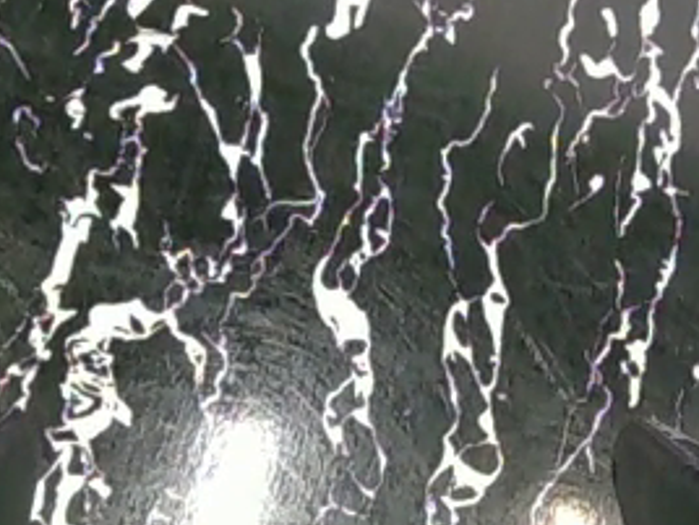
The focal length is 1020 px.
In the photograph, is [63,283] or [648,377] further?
[648,377]

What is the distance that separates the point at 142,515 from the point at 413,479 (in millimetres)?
101

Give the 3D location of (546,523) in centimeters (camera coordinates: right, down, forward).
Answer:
(7.7, 10.2, 39.4)

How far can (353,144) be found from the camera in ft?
1.260

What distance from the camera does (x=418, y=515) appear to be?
0.378m

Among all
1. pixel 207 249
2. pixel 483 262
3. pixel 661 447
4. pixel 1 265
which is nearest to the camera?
pixel 661 447

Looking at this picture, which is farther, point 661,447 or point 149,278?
point 149,278

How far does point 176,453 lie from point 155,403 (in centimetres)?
1.9

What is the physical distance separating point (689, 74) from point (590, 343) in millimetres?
125

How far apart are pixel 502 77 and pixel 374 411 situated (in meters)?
0.142

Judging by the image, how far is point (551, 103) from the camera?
0.413 m

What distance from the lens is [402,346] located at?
1.255ft

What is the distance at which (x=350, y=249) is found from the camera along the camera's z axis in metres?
0.380

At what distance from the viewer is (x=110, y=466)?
0.344 metres

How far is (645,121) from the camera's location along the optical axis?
0.426 m

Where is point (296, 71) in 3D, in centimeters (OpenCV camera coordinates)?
(-2.0, -7.0, 38.0)

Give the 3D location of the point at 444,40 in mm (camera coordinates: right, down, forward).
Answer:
(37, -86, 401)

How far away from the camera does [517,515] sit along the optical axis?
39.1 cm

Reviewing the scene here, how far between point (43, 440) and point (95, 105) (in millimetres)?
116

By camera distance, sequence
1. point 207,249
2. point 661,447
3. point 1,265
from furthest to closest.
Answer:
point 207,249
point 1,265
point 661,447

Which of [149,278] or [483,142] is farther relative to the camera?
[483,142]

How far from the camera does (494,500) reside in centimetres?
38.8

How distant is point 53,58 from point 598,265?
223 millimetres
